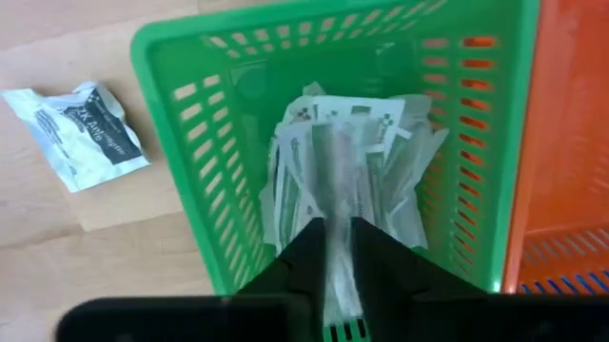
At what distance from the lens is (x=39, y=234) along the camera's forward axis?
165 mm

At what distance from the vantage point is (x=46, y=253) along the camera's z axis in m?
0.171

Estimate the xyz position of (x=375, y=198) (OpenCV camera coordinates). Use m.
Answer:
(0.026, 0.009, 0.117)

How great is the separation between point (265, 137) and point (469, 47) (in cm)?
9.2

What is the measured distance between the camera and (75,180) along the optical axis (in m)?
0.151

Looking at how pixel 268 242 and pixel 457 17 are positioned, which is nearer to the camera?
pixel 457 17

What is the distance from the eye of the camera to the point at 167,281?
0.183 m

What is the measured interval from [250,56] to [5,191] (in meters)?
0.144

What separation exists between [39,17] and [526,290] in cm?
26.1

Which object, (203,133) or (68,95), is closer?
(203,133)

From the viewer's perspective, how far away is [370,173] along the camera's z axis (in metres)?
0.115

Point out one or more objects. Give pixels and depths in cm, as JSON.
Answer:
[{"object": "pale strip", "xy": [335, 190], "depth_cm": 11.0}, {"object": "green tray", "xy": [190, 151], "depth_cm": 10.2}]

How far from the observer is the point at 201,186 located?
0.107 meters

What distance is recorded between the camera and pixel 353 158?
109mm

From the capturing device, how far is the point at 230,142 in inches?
5.47

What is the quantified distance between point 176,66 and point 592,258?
0.753 ft

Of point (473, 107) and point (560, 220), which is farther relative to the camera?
point (560, 220)

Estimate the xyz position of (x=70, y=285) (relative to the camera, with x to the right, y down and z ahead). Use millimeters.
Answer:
(-140, 66, 180)
